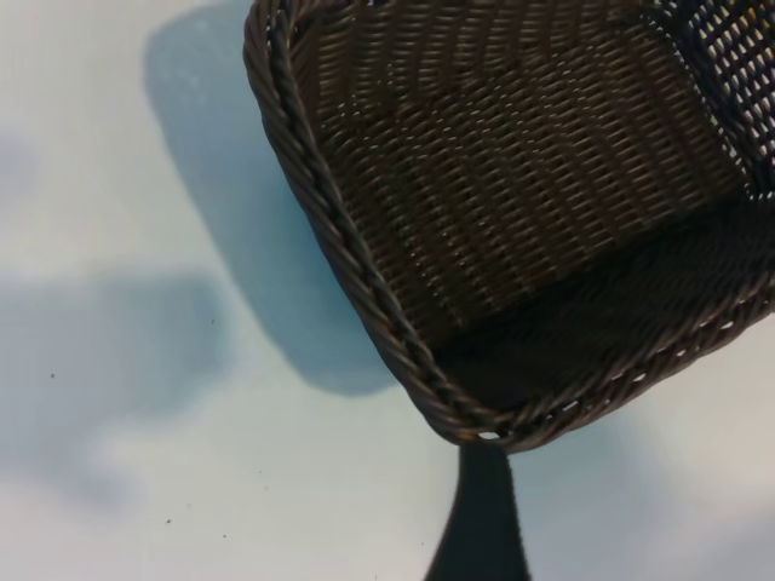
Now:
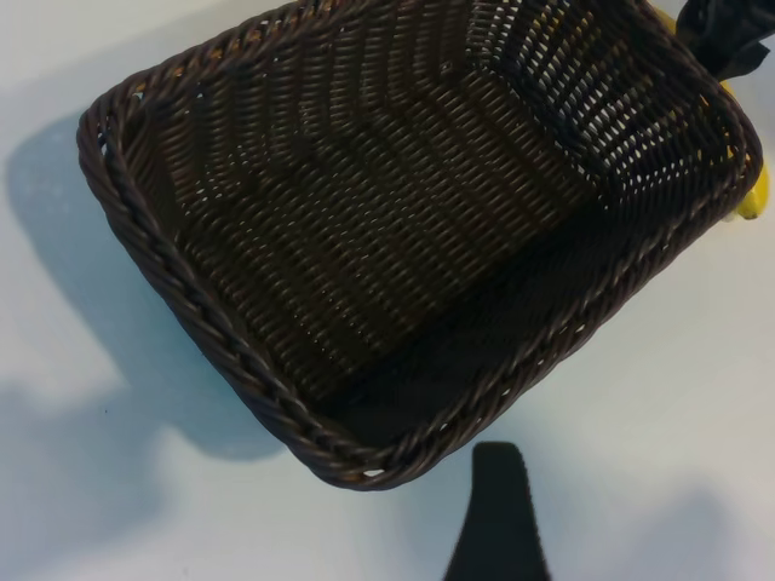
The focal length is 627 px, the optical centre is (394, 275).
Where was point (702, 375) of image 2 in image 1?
out of view
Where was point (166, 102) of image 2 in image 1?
[338, 5]
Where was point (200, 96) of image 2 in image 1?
[370, 3]
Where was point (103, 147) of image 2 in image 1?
[268, 42]
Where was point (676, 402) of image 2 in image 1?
out of view
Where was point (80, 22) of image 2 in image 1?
out of view
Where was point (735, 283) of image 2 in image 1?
out of view
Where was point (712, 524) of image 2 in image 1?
out of view
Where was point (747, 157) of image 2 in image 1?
out of view
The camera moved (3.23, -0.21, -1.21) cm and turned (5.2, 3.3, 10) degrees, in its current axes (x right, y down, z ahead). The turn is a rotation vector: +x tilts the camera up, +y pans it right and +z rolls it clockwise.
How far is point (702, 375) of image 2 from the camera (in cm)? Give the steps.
In image 1: out of view, so can't triangulate
Depth ≈ 27.4 cm
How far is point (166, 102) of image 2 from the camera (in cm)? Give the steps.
In image 1: (338, 5)
Lens distortion: small
Without the rotation = (338, 5) rotated by (-5.2, -3.3, -10) degrees = (264, 84)
Shift in x = 264 − 166 = 98 px
Pixels from centre = 264 − 394 = -130 px
Depth = (focal length × move right − pixels from centre × move ahead) ÷ shift = (627 × 3.23 − (-130) × (-1.21)) ÷ 98 = (2025.21 − 157.3) ÷ 98 = 1867.91 ÷ 98 = 19.1 cm
